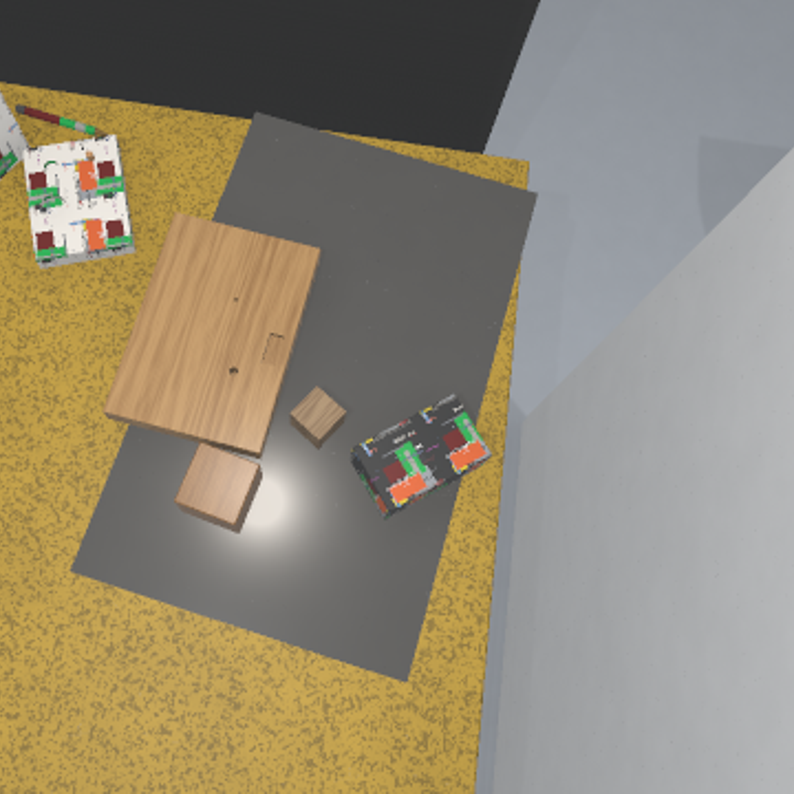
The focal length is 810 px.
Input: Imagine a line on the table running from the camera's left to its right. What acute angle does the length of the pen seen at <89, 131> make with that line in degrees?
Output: About 16 degrees
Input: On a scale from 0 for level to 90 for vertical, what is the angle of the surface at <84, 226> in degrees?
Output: About 0 degrees
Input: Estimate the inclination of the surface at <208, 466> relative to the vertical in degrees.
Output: About 90 degrees
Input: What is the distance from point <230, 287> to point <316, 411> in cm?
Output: About 14.6cm
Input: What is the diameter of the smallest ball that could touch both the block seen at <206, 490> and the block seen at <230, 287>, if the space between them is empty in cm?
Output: About 1.0cm
